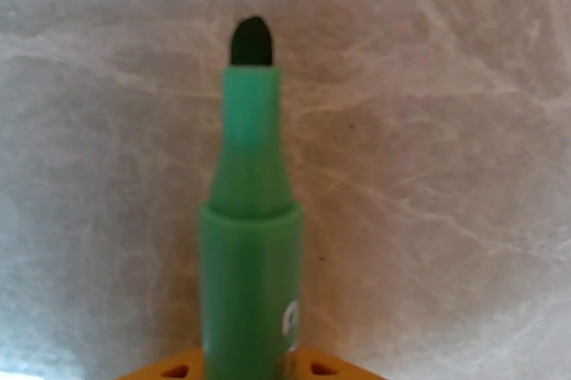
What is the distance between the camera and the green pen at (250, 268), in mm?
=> 60 mm
